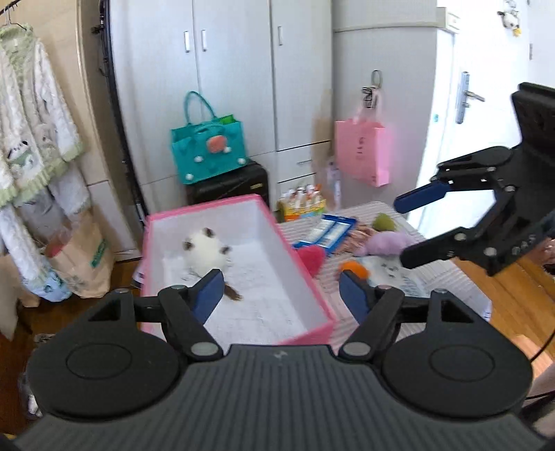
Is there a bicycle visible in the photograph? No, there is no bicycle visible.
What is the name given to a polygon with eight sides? An octagon.
Measure the pink paper bag seen at 362,152 to the dark suitcase seen at 229,186, straight line. (Unit: centimeters) No need to be exact. Number only. 61
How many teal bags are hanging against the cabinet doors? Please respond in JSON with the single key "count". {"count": 1}
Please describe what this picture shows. A black robotic gripper and part of a black mechanical arm are seen in a room with white cabinets, an open pink-edged box holding a white plush toy, several other soft toys, hanging clothes, and bags.
